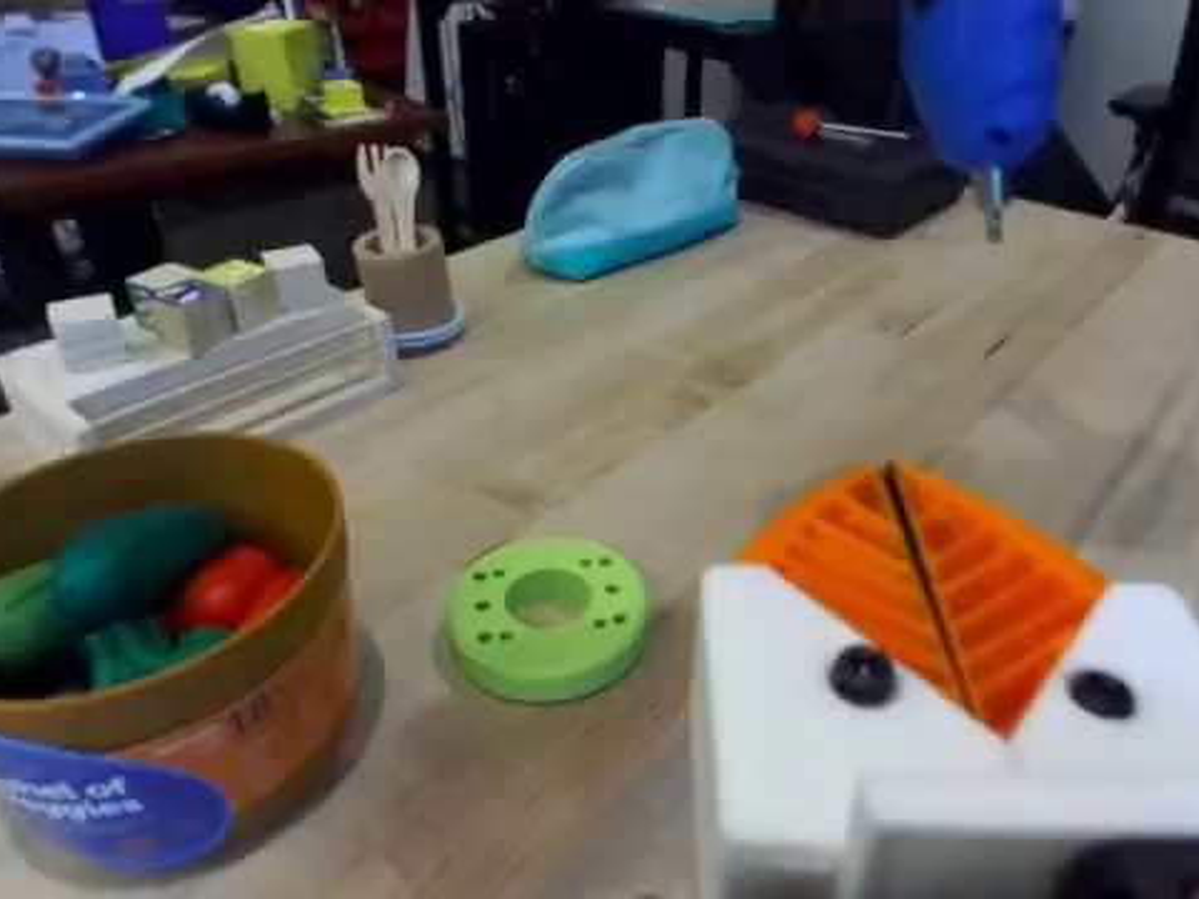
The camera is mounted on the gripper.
Q: What would you say the width of the vegetable at <128, 558> is?
a. 1.3 in b. 2.2 in
A: a
Q: How far is the bucket at <151, 770> to the blue pen-shaped electric screwdriver at <977, 51>?
a. 12.4 in b. 44.6 in c. 23.5 in
A: a
Q: Find the depth of the bucket at <151, 770>.
a. 21.4 in b. 10.7 in
A: b
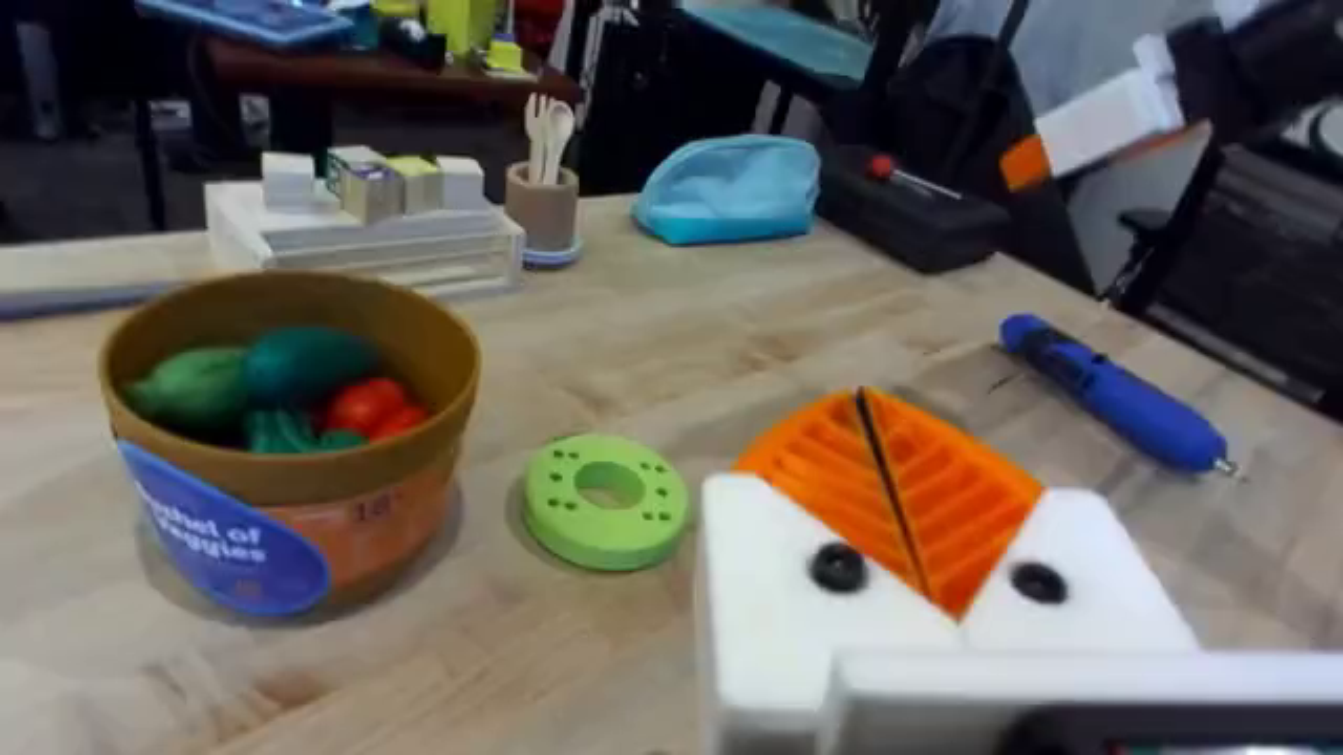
Q: What would you say the width of the blue pen-shaped electric screwdriver is?
a. 1.7 in b. 3.3 in c. 0.8 in
A: a
Q: How far is the blue pen-shaped electric screwdriver at <1144, 416> to the vegetable at <305, 359>?
a. 47.0 in b. 23.7 in c. 11.9 in d. 6.0 in
A: b
Q: Find the depth of the blue pen-shaped electric screwdriver.
a. 23.7 in b. 11.4 in
A: a
